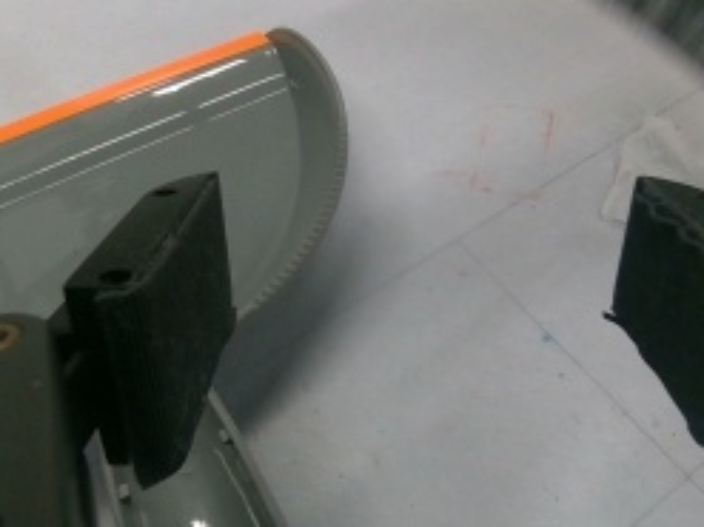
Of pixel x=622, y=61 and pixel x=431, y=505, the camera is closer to pixel x=431, y=505.
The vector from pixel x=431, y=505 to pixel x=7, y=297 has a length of 0.145 m.
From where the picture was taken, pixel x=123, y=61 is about 0.262 m away.
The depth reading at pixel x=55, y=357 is 0.076 m.
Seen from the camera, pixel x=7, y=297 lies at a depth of 0.199 m.
